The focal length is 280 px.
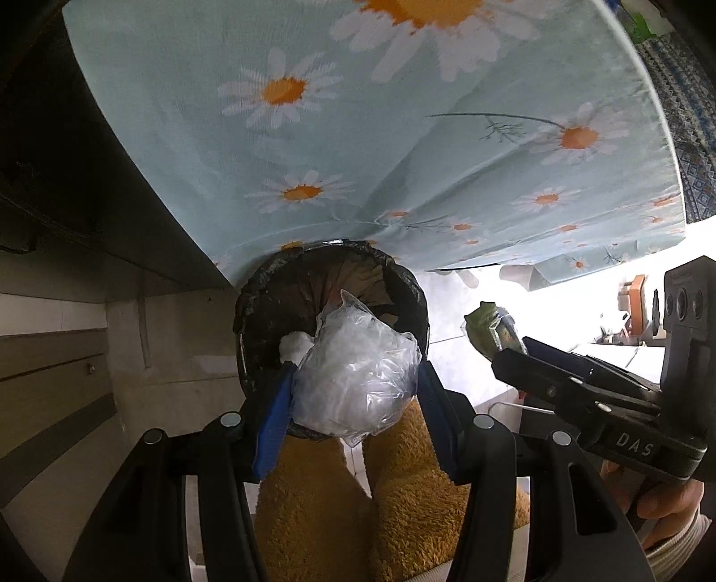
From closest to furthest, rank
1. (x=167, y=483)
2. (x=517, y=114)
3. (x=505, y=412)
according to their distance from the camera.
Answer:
(x=167, y=483) < (x=517, y=114) < (x=505, y=412)

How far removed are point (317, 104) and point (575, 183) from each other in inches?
7.00

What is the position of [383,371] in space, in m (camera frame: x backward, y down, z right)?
(-0.106, 0.028, 0.010)

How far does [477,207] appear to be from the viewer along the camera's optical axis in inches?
7.98

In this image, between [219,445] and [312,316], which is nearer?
[219,445]

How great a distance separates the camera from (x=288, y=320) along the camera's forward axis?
1.384 ft

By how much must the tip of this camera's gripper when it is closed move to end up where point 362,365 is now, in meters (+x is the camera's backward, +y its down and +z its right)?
(0.028, -0.010, 0.001)

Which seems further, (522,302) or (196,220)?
(522,302)

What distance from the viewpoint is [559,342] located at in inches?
51.36

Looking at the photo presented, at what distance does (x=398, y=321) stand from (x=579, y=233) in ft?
0.988

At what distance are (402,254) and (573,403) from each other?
1.083 feet

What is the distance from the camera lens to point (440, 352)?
3.373ft

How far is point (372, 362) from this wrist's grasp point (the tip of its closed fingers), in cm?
2.8

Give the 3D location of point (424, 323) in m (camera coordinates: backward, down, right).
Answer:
(-0.365, 0.033, 0.088)

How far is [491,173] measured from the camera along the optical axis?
140 mm

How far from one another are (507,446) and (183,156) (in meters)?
0.148

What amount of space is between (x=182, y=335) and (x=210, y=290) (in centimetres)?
16.7

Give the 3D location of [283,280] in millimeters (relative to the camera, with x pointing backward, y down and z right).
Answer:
(-336, -23, -95)

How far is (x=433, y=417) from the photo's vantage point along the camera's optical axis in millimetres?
92

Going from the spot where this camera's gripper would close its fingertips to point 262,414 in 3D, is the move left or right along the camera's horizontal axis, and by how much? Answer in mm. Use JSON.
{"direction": "left", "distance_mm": 32}

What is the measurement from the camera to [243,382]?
0.917ft

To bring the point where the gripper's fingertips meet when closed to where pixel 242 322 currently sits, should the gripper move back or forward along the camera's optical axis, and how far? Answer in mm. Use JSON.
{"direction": "forward", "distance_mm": 152}

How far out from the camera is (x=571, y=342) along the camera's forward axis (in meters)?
1.368

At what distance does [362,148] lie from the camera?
0.368 ft

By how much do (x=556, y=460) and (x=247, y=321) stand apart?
0.977 ft

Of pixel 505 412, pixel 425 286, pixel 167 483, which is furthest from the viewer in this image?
pixel 505 412

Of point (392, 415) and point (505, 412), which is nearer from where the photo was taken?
point (392, 415)
